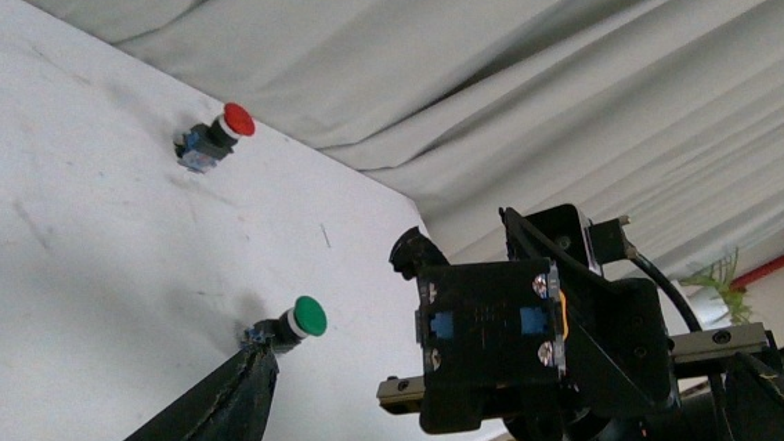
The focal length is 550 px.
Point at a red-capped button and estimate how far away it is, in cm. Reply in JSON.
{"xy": [216, 137], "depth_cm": 53.5}
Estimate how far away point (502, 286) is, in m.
0.141
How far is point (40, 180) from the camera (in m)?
0.396
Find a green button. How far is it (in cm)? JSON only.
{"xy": [292, 322], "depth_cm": 47.0}
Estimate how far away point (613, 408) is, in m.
0.184
